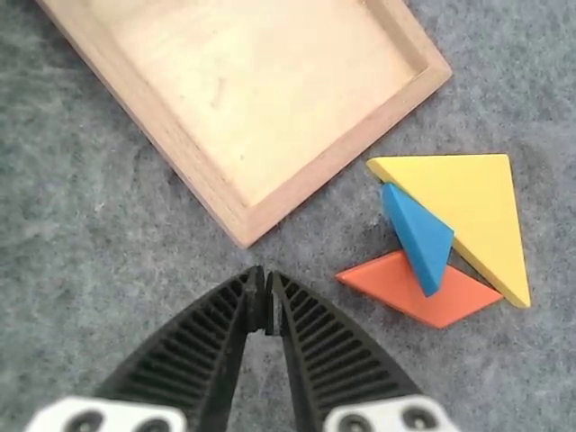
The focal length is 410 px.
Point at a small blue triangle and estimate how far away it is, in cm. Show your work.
Position in the image: (419, 238)
Edge pixels: (400, 242), (442, 222)
Size in the image = sqrt((442 - 400)**2 + (242 - 222)**2) = 47 px
Real size ~ 1.9 cm
Distance = focal length * real size / size in the image = 410 * 1.9 / 47 = 16.6 cm
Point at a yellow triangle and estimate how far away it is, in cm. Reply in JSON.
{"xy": [472, 211], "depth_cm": 17.4}
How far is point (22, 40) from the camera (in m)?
0.141
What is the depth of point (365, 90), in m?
0.175
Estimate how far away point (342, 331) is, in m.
0.098
